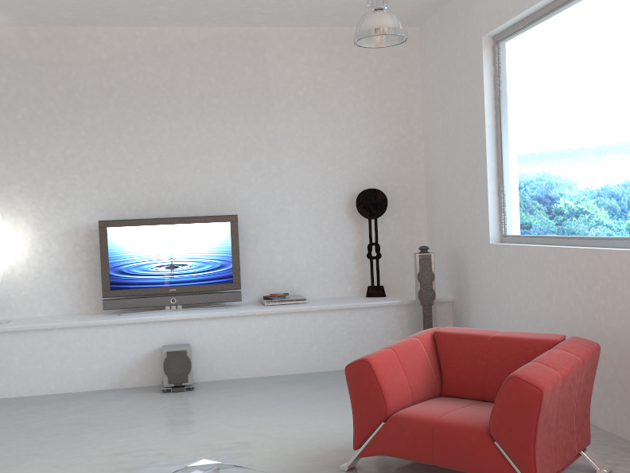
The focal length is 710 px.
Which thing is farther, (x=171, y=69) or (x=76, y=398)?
(x=171, y=69)

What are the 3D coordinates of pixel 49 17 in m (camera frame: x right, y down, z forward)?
(-2.51, -2.07, 6.60)

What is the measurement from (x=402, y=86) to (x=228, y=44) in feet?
6.26

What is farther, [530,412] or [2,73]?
[2,73]

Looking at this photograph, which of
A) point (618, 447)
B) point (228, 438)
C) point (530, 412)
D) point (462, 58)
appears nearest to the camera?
point (530, 412)

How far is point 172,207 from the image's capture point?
7.15 m

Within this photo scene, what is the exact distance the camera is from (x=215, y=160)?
7.23 meters

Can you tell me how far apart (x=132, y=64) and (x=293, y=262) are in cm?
260

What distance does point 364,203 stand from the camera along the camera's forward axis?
7.37 m

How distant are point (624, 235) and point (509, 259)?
1334 millimetres

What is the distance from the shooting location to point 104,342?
6.44 metres

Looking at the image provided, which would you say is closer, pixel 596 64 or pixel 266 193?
pixel 596 64

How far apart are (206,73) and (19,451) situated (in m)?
4.11

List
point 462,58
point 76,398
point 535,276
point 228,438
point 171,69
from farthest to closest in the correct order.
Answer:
point 171,69
point 462,58
point 76,398
point 535,276
point 228,438

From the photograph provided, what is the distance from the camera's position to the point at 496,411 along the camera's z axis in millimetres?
3506

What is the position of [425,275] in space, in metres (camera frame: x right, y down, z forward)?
(1.04, 0.37, 6.72)

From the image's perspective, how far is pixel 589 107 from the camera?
496 centimetres

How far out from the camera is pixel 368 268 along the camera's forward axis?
7.59 metres

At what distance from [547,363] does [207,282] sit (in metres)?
4.04

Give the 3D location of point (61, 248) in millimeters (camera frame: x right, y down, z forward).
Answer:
(-2520, 122, 6922)

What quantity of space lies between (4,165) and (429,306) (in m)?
4.35

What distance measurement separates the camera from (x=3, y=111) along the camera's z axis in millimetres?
6796

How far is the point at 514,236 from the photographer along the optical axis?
6058 millimetres
